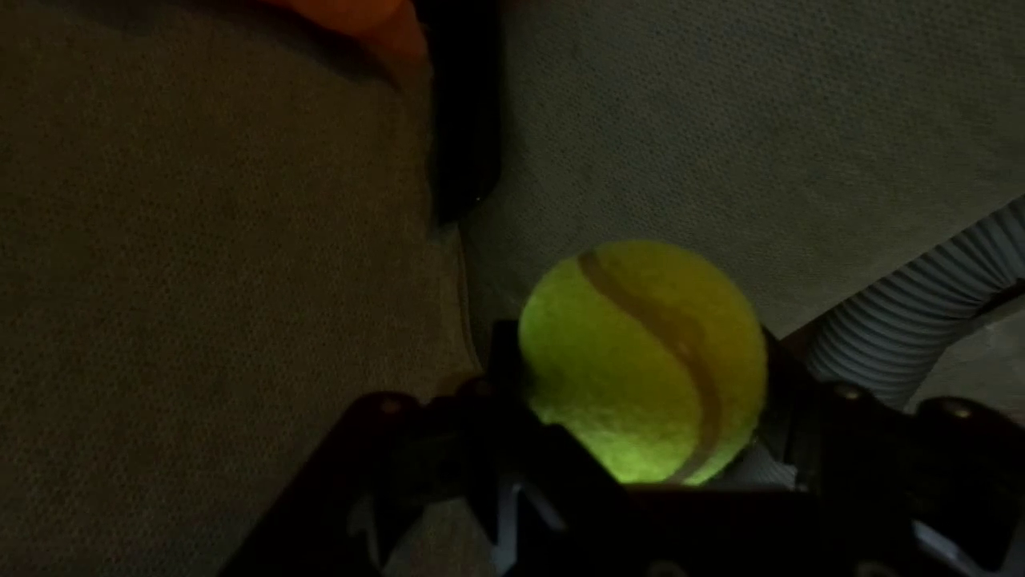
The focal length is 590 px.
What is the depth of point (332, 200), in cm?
26.8
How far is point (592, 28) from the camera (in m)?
0.30
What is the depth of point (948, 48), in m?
0.23
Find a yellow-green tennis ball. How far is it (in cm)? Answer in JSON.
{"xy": [642, 343], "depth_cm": 13.0}
